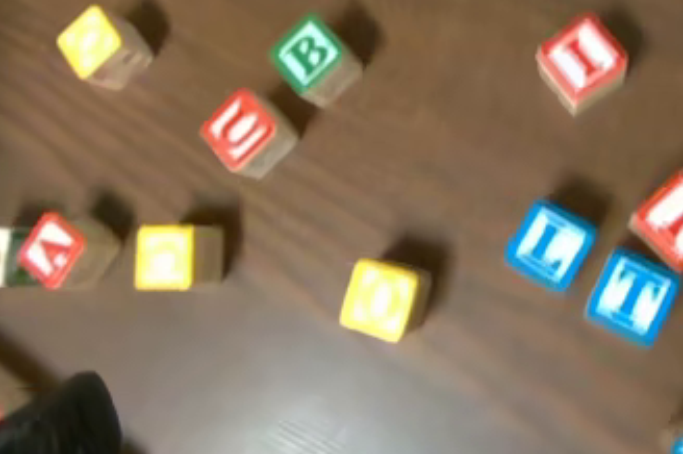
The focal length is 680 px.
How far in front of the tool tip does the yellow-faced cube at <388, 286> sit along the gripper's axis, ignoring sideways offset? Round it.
About 18 centimetres.
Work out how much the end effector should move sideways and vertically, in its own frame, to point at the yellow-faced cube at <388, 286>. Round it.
Left: 2 centimetres, down: 11 centimetres.
